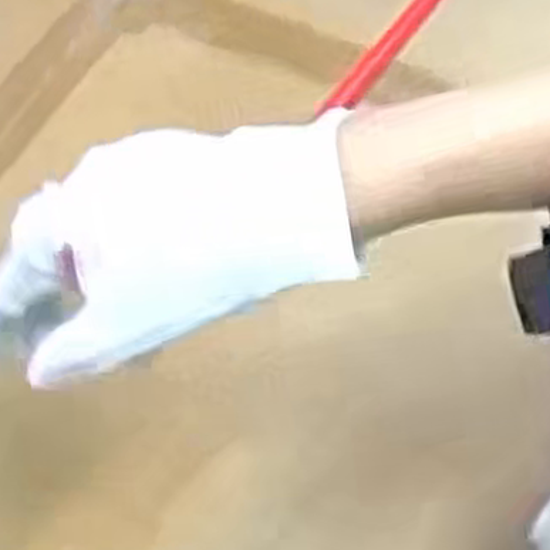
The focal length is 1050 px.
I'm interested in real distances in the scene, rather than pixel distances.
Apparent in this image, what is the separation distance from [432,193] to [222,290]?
7.6cm

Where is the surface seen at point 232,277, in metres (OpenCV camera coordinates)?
(-0.015, 0.001, 0.361)

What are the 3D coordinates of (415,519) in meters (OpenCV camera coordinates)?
(0.067, 0.116, 0.502)

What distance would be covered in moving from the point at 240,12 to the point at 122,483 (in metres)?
0.315

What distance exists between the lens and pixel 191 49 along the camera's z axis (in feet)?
2.148

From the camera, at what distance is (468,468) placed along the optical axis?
0.517m

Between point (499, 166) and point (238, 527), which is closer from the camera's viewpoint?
point (499, 166)

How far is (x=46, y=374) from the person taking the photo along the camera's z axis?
379mm

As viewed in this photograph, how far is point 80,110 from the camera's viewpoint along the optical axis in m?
0.638

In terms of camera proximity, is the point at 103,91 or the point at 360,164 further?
the point at 103,91

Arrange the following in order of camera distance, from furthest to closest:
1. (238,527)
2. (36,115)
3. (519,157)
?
(36,115) → (238,527) → (519,157)

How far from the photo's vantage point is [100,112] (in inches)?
25.29

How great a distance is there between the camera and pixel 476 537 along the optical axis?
497mm

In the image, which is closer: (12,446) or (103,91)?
(12,446)

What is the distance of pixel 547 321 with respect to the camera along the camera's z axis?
369 millimetres

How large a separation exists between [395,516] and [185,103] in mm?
286

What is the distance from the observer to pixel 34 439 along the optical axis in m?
0.504

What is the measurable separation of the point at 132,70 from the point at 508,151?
1.174 ft

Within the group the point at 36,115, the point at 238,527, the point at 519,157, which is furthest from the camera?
the point at 36,115

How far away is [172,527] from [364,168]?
8.83 inches

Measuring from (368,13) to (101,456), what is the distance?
17.02 inches

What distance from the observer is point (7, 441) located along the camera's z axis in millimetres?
500

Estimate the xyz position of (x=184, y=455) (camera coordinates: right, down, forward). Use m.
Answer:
(-0.045, 0.089, 0.510)
